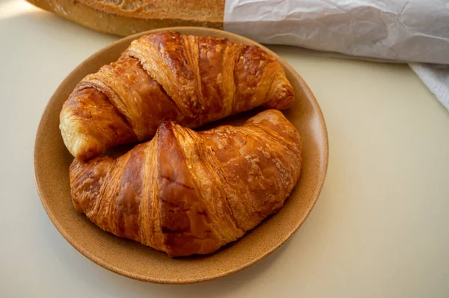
Estimate the camera's range to the surface at (337, 152). Answer: 0.423 m
Depth reading at the croissant at pixel (170, 89)? Answer: 0.375 m
How far into the scene is the brown plate at pixel (147, 255), counting from the camera? Answer: 0.349 m
Estimate depth: the surface at (162, 42). Answer: 0.385 m
Give me the range from the camera to the surface at (203, 162). Answer: 0.346 m
quick q: the surface at (4, 175) under 0.2 m from the cam? Answer yes or no. Answer: no
